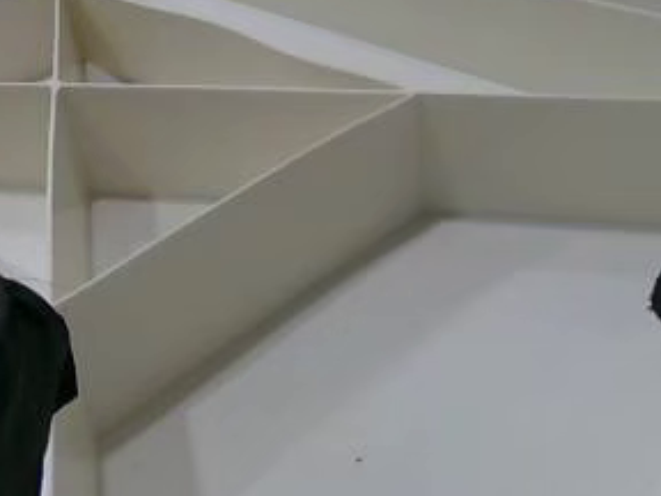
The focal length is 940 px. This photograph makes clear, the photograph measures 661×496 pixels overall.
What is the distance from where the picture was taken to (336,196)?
219mm

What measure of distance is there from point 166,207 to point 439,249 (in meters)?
0.08

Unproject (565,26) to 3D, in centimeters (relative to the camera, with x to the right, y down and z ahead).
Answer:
(6.7, -6.3, 26.6)

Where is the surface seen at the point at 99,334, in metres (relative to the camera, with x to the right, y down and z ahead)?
(-0.046, 0.017, 0.184)

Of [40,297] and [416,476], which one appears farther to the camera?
[416,476]

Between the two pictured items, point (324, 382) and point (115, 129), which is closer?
point (324, 382)

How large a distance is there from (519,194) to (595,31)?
2.41 inches

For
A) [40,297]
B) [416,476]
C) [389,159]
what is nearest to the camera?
[40,297]

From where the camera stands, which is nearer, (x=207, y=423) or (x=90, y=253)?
(x=207, y=423)

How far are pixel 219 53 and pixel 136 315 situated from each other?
121 mm

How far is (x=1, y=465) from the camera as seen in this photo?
8.4cm

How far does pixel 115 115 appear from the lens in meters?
0.25

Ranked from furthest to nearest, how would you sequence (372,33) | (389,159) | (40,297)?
(372,33) > (389,159) > (40,297)

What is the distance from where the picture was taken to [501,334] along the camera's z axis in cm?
20.1

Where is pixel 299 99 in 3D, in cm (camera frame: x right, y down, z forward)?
(-0.8, -3.8, 23.5)

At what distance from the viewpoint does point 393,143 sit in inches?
8.90

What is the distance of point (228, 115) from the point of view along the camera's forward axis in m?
0.24

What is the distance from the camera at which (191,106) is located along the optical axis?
0.24 metres

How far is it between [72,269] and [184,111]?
0.184 ft

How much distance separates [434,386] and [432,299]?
2.8 centimetres

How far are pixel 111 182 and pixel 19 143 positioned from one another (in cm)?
3.0

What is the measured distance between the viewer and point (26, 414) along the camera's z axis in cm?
9.0

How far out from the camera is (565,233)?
0.748 ft
